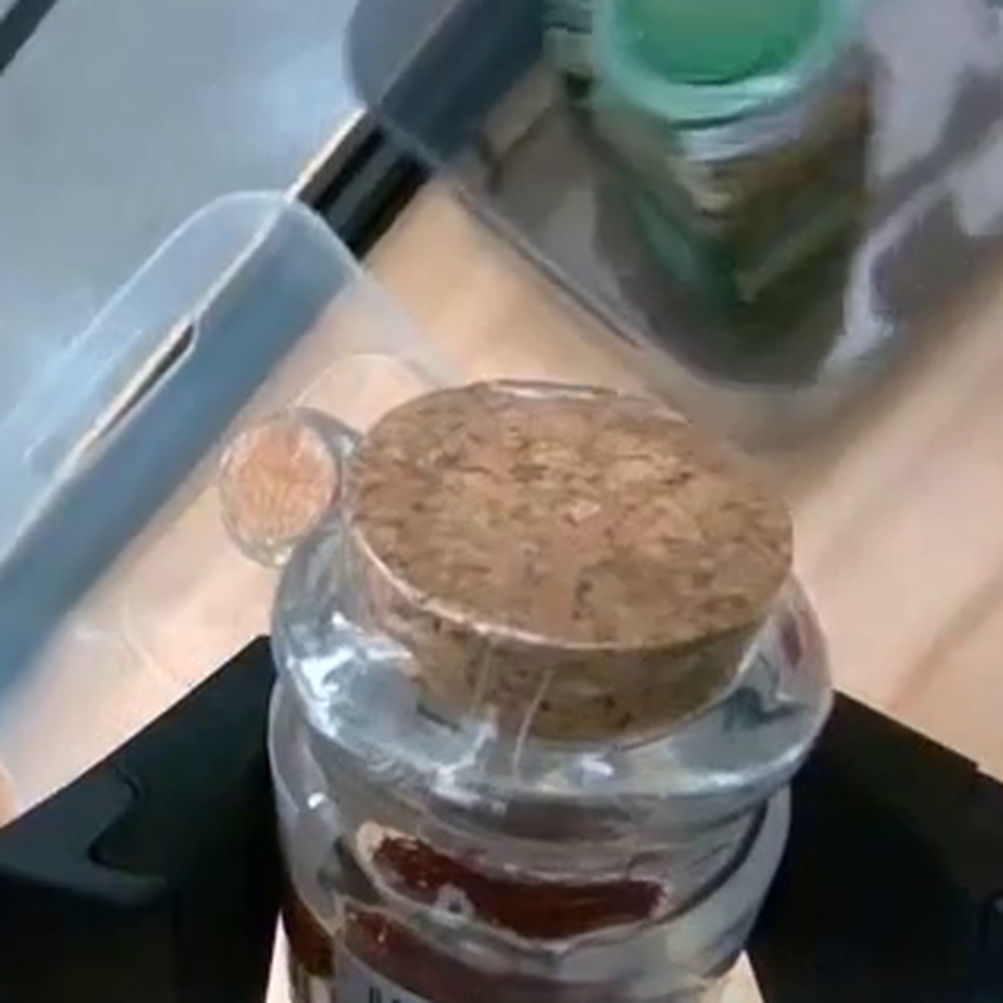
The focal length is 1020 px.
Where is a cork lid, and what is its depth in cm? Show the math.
Position in the image: (565, 528)
Endpoints: (348, 543), (785, 582)
Apparent span = √((785 - 348)² + (582 - 543)²) = 439 px
Real span ≈ 2.9 cm
Distance = focal length × real span / apparent span = 1020 × 2.9 / 439 = 6.7 cm
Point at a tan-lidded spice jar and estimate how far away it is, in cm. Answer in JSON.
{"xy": [550, 713], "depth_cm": 6.4}
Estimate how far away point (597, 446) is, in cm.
7.7
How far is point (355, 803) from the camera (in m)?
0.069
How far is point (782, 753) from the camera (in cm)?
6.7
